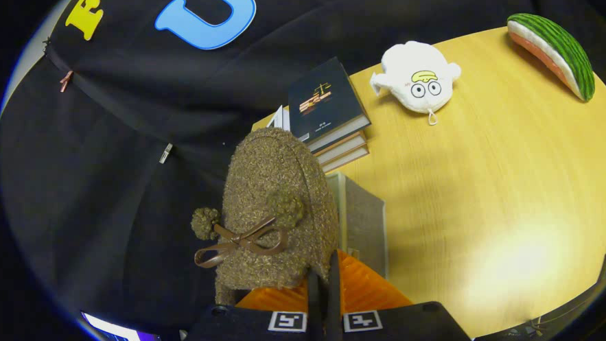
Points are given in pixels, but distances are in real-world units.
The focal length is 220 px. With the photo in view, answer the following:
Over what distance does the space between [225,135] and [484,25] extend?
121.7cm

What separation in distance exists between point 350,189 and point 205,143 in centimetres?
94.6

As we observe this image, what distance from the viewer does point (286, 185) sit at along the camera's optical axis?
5.50 inches

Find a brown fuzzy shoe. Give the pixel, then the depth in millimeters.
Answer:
(276, 208), 129 millimeters

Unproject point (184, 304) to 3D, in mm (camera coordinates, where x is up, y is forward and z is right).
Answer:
(-710, 746, -566)

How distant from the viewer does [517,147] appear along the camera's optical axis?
0.261 m

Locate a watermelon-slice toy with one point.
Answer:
[554, 53]

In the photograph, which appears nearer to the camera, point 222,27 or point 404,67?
point 404,67

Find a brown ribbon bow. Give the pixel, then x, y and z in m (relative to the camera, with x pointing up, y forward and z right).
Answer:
[239,242], at (-0.049, 0.125, -0.039)

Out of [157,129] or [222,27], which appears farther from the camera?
[157,129]

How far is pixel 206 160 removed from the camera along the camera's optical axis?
43.12 inches

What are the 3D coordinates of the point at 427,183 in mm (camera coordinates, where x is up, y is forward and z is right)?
(-29, 366, 225)

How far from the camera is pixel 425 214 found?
343mm

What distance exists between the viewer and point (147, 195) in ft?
2.777

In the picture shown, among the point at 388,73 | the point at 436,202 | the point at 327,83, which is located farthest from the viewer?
the point at 327,83

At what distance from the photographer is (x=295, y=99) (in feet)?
1.768

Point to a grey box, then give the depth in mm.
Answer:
[362, 218], 293 mm

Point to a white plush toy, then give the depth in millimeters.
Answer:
[417,81], 363 millimeters

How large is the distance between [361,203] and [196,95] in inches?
32.34

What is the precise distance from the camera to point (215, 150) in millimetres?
1077

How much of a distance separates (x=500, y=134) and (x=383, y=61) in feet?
1.013

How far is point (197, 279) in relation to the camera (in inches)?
34.19

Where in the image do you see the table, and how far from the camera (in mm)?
[499, 194], 262 mm
